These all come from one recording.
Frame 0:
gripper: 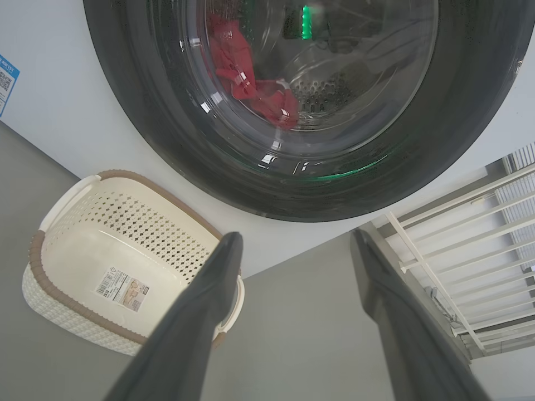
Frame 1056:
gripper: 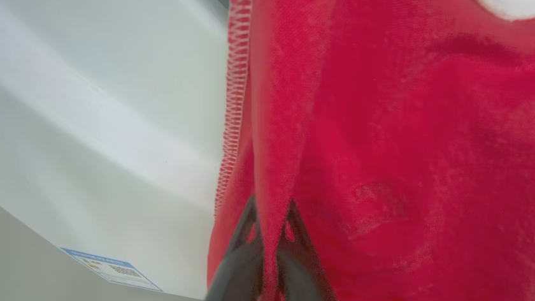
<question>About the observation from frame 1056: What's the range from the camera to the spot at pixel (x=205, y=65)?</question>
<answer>12.4 cm</answer>
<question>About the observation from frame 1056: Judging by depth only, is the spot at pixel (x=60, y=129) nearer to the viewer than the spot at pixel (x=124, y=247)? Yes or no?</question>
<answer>yes</answer>
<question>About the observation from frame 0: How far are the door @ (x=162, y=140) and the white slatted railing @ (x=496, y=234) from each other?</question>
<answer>188.2 cm</answer>
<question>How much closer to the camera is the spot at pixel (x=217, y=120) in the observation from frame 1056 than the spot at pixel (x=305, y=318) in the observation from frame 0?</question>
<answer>71.4 cm</answer>
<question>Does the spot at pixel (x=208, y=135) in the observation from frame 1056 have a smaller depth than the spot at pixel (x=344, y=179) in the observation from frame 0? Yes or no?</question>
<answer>yes</answer>
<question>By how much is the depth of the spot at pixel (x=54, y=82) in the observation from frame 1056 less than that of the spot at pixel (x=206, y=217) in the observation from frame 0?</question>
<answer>39.4 cm</answer>
